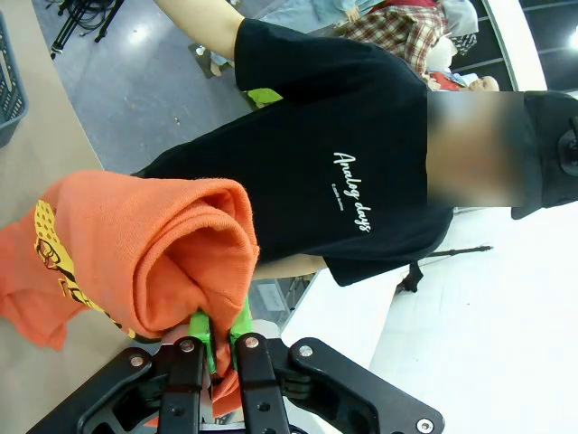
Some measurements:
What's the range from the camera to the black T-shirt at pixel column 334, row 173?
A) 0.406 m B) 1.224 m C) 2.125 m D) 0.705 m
A)
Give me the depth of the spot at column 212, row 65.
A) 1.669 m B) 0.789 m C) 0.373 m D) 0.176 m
A)
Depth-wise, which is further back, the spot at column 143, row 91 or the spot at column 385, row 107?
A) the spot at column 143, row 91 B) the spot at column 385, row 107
A)
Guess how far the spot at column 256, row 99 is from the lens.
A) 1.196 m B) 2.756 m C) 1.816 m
C)
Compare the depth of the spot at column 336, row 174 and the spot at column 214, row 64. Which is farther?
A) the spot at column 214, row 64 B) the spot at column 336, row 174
A)
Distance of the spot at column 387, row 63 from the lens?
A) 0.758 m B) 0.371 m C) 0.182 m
B)
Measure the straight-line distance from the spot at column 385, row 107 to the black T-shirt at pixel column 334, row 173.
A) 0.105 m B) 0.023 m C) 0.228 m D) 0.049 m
A)
